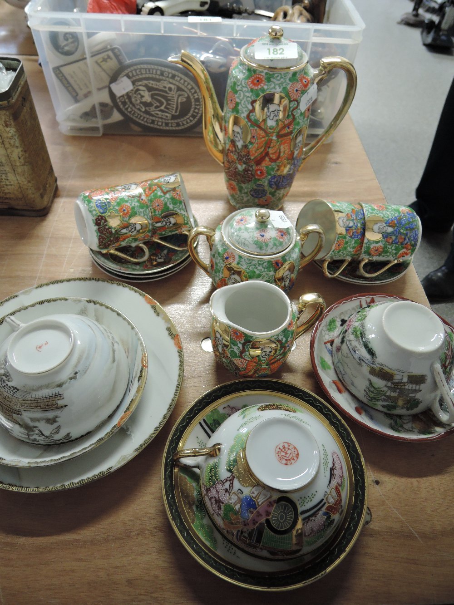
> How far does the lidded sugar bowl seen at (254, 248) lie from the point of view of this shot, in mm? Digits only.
490
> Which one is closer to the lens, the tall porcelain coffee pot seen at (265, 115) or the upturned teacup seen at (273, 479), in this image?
upturned teacup
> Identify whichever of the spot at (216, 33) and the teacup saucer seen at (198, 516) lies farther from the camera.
spot at (216, 33)
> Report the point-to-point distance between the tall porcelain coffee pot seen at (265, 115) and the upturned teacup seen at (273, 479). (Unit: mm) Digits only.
316
